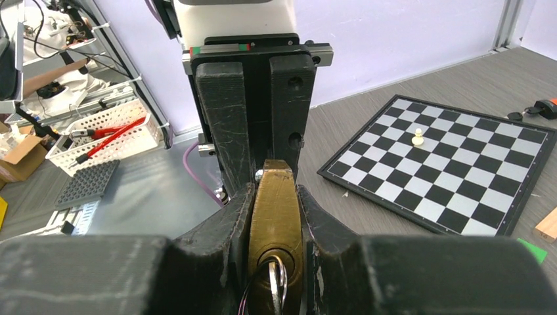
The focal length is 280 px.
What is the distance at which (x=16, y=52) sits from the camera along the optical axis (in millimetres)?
466

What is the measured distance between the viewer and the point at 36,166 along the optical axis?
263.7cm

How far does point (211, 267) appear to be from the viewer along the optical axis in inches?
2.23

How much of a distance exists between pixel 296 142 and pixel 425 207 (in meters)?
0.387

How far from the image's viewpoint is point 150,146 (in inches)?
31.68

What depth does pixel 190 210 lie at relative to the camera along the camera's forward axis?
0.601 m

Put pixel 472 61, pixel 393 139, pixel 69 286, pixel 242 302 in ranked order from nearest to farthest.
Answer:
pixel 69 286, pixel 242 302, pixel 393 139, pixel 472 61

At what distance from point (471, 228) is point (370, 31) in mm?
561

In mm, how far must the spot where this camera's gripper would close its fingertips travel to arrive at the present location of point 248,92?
54

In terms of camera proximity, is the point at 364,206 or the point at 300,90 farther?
the point at 364,206

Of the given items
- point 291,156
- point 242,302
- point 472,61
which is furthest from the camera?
point 472,61

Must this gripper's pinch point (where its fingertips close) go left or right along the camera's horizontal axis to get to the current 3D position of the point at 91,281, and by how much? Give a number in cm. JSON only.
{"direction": "left", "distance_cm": 1.8}

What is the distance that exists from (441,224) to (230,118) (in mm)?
414

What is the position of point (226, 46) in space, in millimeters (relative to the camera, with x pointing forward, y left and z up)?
(140, 26, 56)

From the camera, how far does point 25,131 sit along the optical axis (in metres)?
2.626

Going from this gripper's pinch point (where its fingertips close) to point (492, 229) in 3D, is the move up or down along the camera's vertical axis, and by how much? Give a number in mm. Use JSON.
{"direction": "down", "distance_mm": 86}

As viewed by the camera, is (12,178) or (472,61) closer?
(472,61)

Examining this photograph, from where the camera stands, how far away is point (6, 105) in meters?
0.472

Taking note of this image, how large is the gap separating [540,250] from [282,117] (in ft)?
1.380

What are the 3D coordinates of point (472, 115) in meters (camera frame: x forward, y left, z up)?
(0.585, -0.400, 0.089)

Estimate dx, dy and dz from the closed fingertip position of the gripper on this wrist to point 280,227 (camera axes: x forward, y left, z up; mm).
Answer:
(-56, -3, -6)

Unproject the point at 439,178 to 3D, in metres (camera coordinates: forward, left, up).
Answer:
(0.493, -0.278, -0.035)

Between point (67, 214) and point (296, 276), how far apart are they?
0.809 meters

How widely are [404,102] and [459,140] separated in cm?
17.2

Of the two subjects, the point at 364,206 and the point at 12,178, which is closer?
the point at 364,206

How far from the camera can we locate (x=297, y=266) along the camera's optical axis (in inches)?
3.43

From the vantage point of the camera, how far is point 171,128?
82.6 cm
